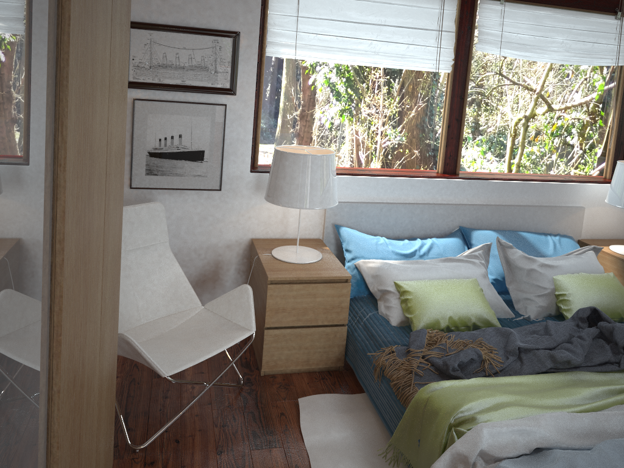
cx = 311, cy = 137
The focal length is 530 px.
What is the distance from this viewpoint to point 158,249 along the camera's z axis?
106 inches

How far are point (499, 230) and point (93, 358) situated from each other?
2869 mm

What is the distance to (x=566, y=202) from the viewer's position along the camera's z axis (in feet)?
12.1

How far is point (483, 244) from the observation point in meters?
3.13

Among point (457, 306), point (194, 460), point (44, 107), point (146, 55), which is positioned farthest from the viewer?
point (146, 55)

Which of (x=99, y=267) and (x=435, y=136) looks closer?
(x=99, y=267)

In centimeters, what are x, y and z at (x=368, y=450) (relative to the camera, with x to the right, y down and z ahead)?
(23, 127, 216)

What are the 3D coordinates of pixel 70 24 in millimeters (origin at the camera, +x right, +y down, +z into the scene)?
(-319, -149, 703)

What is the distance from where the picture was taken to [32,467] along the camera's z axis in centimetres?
67

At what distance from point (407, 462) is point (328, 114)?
1933 millimetres

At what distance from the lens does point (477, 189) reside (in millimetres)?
3513

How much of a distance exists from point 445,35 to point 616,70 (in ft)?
4.57

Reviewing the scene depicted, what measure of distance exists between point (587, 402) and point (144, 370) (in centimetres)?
196

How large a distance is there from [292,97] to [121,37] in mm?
1988

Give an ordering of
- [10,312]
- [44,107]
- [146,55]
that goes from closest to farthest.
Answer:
[10,312] < [44,107] < [146,55]

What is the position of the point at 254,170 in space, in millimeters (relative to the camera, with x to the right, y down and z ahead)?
(-342, 198, 3155)

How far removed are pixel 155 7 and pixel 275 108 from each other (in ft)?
2.95

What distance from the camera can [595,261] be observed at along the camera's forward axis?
10.4 feet

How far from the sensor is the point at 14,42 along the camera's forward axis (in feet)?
1.69

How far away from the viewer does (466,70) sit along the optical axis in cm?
353

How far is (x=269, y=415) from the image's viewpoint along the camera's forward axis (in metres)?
2.34

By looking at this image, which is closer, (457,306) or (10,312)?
(10,312)

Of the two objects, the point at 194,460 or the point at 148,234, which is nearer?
the point at 194,460
